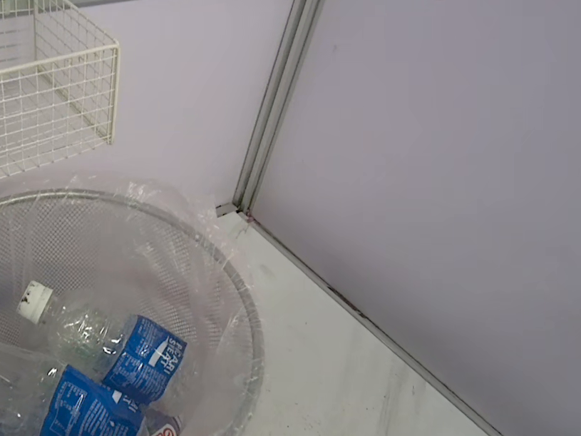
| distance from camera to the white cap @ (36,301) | 14.0 inches. |
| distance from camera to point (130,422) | 12.3 inches. |
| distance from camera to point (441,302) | 31.6 inches. |
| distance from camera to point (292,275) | 33.0 inches. |
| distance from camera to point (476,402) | 32.0 inches. |
